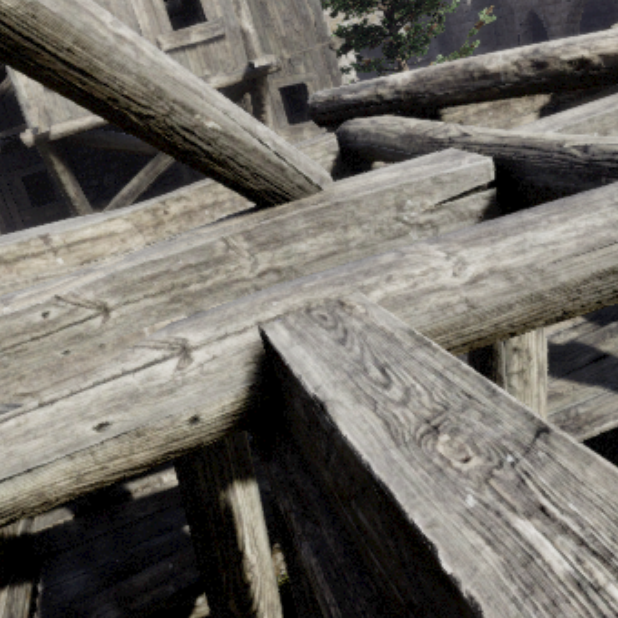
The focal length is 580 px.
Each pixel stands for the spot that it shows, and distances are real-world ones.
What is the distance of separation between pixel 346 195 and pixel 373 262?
1447mm

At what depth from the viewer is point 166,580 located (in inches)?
206

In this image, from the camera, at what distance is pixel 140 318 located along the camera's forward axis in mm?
3382

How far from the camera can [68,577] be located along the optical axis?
18.6 ft

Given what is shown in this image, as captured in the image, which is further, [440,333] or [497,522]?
[440,333]

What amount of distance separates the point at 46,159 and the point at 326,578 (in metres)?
11.6

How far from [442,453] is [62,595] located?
17.9 ft

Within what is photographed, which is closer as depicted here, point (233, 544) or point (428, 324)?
point (428, 324)

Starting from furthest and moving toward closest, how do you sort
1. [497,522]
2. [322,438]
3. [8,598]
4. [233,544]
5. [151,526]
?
[151,526] → [8,598] → [233,544] → [322,438] → [497,522]

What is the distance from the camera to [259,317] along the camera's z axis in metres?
2.05

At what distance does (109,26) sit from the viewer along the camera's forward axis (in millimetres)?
2522

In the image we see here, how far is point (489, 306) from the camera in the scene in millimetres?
2165

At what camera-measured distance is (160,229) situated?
576 cm

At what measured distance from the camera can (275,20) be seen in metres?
13.3

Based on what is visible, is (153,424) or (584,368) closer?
(153,424)

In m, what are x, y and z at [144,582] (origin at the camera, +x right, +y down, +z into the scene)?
(-1.49, 2.41, 5.28)

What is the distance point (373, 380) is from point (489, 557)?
593mm

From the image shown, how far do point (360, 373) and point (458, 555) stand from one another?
62cm

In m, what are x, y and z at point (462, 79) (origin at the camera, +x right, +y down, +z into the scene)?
(1.45, -2.22, 5.60)

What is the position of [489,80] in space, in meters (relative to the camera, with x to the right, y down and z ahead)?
(1.66, -2.14, 5.46)

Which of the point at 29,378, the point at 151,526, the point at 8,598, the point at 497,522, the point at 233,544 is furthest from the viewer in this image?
the point at 151,526

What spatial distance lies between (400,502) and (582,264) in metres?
1.39

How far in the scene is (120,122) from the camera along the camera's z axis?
9.31 feet
